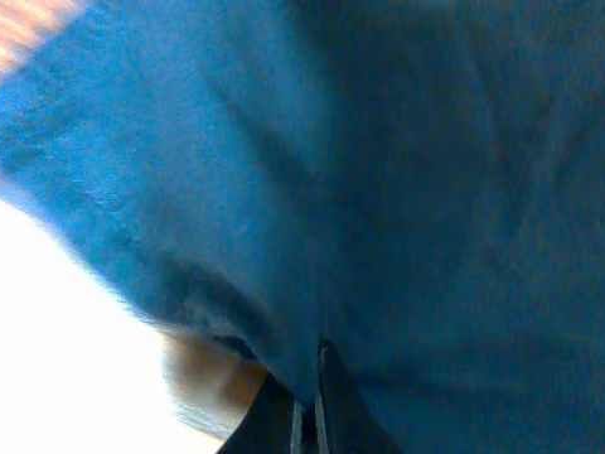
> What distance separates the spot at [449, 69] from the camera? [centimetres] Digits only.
12.2
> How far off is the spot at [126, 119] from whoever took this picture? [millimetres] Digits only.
103
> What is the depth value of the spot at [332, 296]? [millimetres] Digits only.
117
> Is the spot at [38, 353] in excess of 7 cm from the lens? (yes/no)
yes
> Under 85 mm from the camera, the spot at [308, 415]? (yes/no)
yes
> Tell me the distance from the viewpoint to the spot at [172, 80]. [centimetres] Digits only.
10.5
